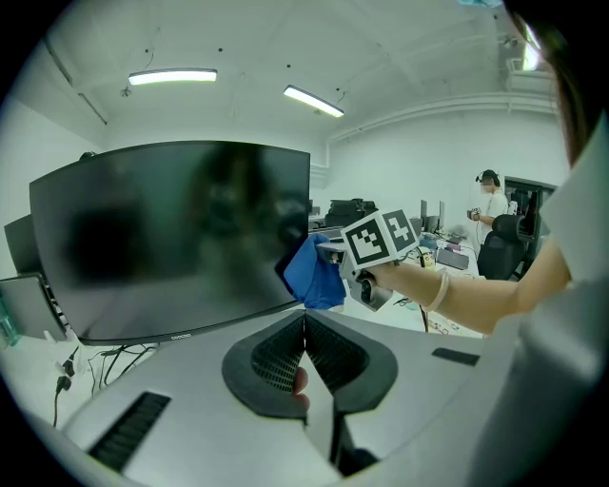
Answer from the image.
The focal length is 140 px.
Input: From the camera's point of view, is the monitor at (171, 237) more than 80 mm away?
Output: yes
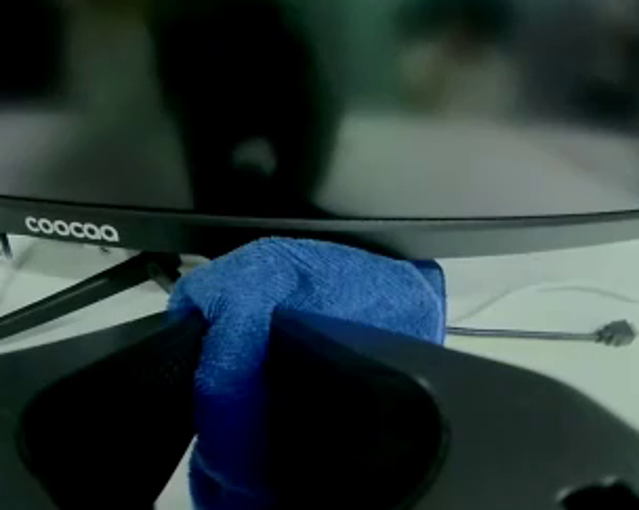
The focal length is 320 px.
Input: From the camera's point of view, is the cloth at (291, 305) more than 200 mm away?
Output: no
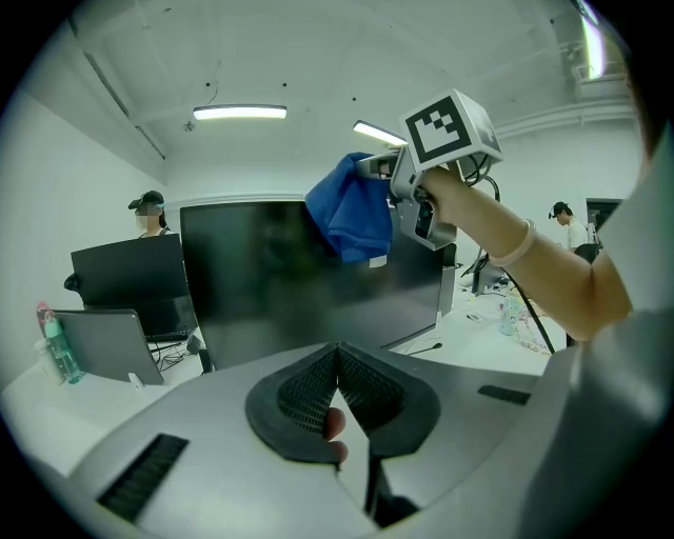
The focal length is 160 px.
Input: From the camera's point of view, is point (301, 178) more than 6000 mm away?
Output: no
